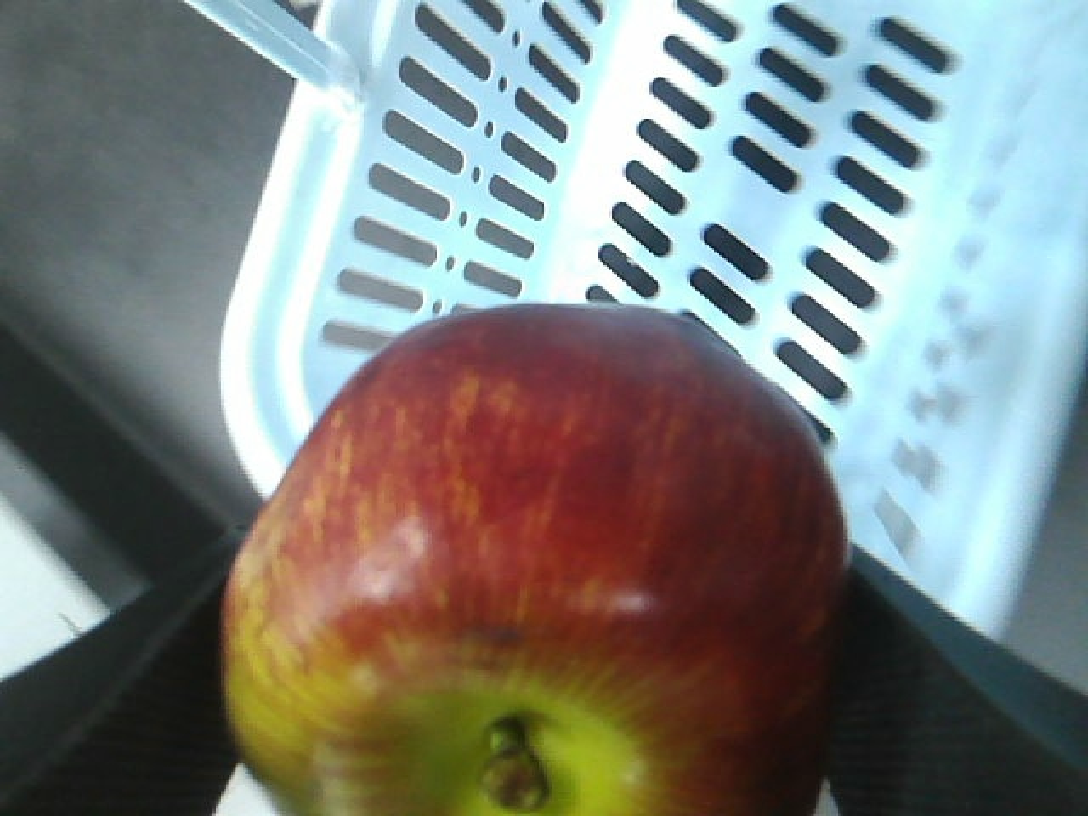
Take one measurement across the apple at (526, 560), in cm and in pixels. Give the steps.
True size ≈ 7.1 cm
Opposite edges: (237, 560), (847, 560)
Apparent size = 847 − 237 = 610 px
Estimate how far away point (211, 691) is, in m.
0.10
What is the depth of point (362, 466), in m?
0.09
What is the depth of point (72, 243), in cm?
47.9
